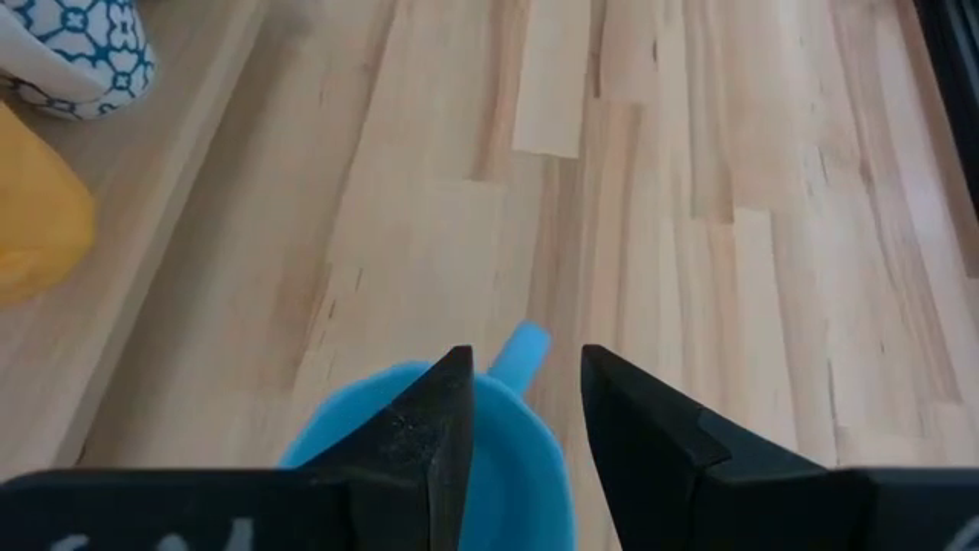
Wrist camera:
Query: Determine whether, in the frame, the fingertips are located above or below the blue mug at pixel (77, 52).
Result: Below.
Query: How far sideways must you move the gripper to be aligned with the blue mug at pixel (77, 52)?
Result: Left: 0.188 metres.
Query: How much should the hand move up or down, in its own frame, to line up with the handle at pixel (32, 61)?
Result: Up: 0.069 metres.
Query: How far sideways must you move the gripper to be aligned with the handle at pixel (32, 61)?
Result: Left: 0.200 metres.
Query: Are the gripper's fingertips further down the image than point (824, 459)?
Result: No.
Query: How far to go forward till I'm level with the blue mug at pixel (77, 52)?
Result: 0.138 metres.
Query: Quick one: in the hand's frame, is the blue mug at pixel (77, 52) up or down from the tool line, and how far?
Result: Up: 0.073 metres.
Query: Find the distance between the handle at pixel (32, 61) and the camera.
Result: 0.205 metres.
